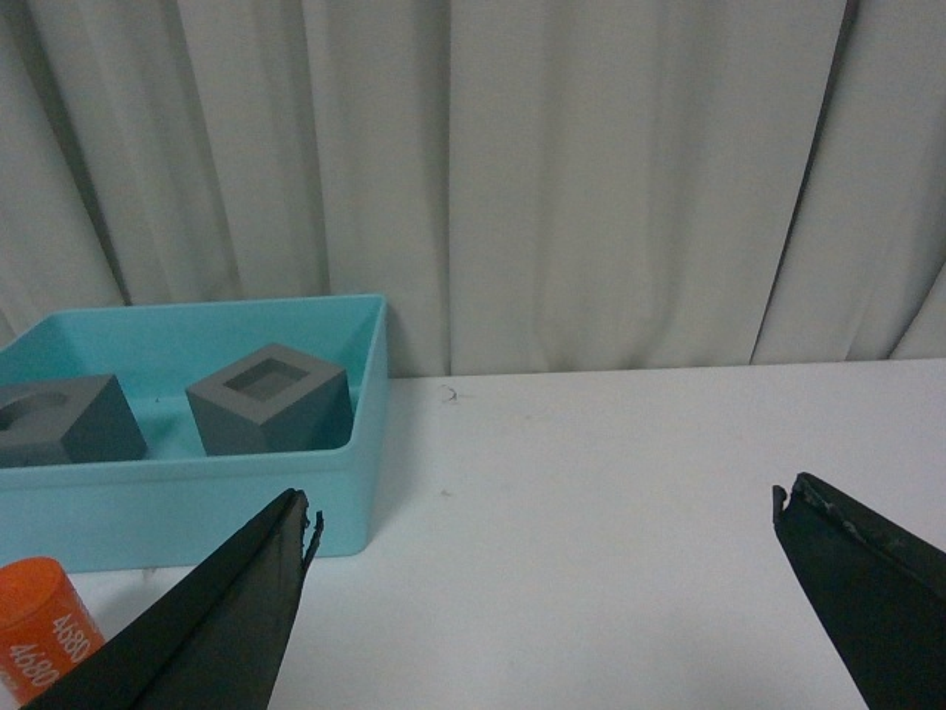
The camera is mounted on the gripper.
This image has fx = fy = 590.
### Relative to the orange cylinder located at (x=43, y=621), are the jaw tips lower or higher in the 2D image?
higher

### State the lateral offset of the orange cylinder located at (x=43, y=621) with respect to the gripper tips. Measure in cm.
23.1 to the left

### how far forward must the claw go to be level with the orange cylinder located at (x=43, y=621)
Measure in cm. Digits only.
11.8

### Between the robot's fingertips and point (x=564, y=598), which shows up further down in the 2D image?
point (x=564, y=598)

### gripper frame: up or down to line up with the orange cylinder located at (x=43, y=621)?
down

